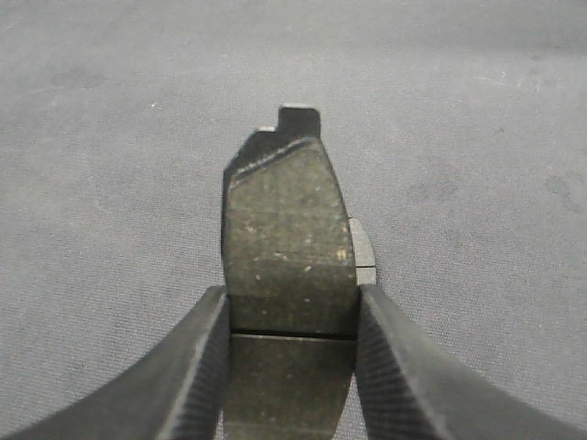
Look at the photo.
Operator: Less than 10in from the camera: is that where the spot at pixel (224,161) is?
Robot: no
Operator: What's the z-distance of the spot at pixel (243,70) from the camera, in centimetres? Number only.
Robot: 58.3
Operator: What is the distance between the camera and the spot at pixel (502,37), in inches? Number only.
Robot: 24.3
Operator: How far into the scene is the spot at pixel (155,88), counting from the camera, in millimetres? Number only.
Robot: 578
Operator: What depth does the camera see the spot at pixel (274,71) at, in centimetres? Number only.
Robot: 58.3
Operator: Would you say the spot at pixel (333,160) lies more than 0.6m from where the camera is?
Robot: no
